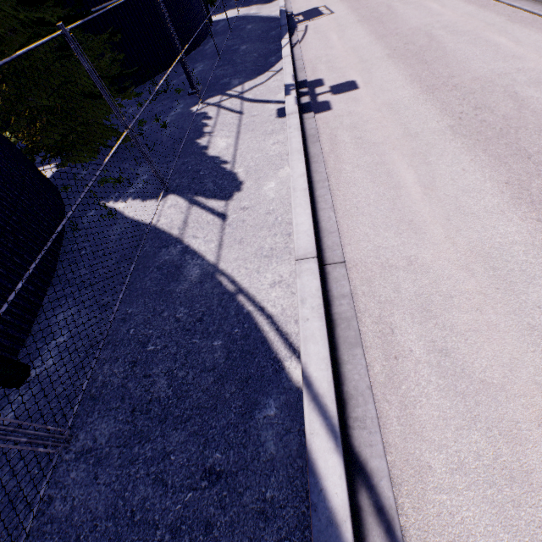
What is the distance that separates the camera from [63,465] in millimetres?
3264

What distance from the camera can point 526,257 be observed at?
3.51 m

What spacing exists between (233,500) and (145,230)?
5.02 meters

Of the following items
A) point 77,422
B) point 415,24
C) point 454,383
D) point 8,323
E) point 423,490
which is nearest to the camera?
point 423,490

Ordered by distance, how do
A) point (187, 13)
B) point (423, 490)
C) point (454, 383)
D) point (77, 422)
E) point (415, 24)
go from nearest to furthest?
point (423, 490) → point (454, 383) → point (77, 422) → point (415, 24) → point (187, 13)

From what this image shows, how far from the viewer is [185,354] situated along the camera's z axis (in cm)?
407

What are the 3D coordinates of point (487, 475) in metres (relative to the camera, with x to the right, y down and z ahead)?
(1.92, 1.82, 2.41)

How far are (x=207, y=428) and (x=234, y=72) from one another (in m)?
13.2

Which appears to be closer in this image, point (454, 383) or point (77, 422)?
point (454, 383)

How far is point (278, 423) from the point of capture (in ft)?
10.7

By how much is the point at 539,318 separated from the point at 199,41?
20.7 metres

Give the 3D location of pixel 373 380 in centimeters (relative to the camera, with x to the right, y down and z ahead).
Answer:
(117, 125, 309)

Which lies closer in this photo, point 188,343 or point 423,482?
point 423,482

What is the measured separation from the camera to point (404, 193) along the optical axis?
4758mm

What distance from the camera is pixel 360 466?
2.61 metres

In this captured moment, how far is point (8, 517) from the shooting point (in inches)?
121

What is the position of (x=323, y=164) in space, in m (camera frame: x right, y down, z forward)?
(1.13, -2.26, 5.76)

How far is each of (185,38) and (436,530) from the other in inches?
818

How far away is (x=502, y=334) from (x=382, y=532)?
2.36m

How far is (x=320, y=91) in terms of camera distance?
26.9 ft

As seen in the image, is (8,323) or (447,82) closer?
(8,323)

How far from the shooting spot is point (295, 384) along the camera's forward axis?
347 cm

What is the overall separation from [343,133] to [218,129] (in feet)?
13.4
